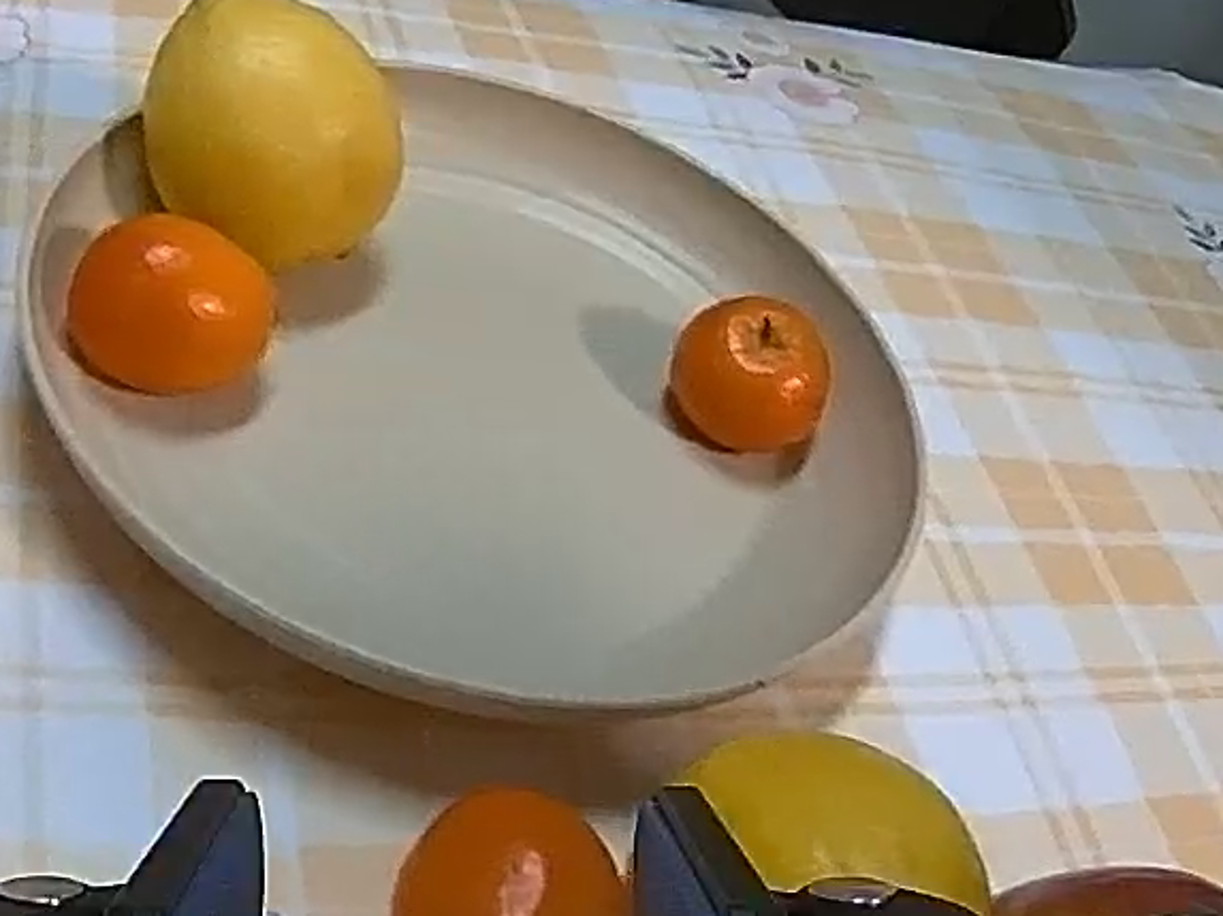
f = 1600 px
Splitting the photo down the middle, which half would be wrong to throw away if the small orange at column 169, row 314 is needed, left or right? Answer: left
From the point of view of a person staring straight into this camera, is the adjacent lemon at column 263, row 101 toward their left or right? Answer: right
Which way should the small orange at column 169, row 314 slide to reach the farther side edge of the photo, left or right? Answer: right
